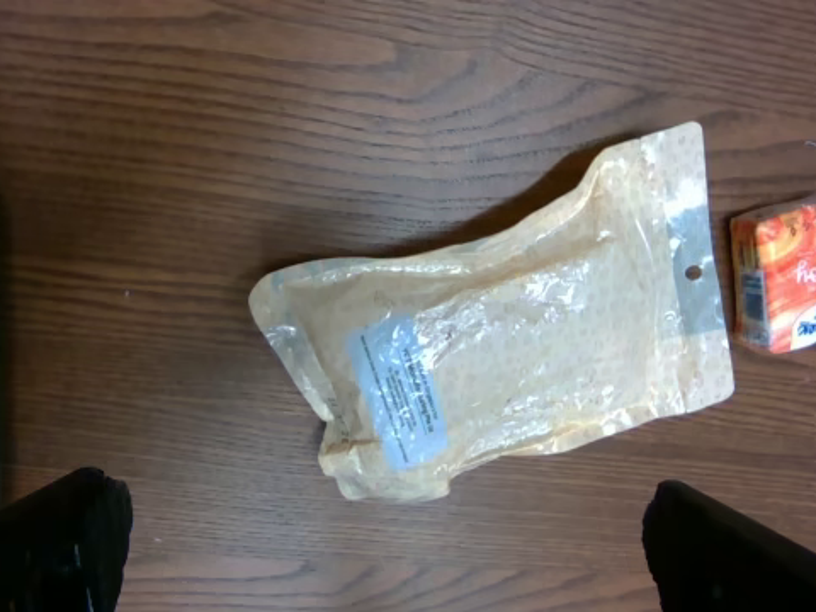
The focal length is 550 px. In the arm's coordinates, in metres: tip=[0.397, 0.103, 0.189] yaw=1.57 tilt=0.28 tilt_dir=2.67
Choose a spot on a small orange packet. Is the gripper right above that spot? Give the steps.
Small orange packet: pixel (793, 238)
Going straight down, the gripper lands at: (333, 306)
Error right in the image ≈ 0.235 m
Error up in the image ≈ 0.030 m
Image right, in the arm's axes = (cos(yaw), sin(yaw)) = (cos(1.57), sin(1.57)) = (0.001, 1.000)
Image up, in the arm's axes = (-sin(yaw), cos(yaw)) = (-1.000, 0.001)
Move = error right × image right + error up × image up = 0.235 × (0.001, 1.000) + 0.030 × (-1.000, 0.001) = (-0.030, 0.235) m
New position = tip + move = (0.397, 0.103) + (-0.030, 0.235) = (0.367, 0.338) m
Length of the move = √((-0.030)² + 0.235²) = 0.237 m
Lined up (within 0.02 m)? 0.237 ≥ 0.02, so no
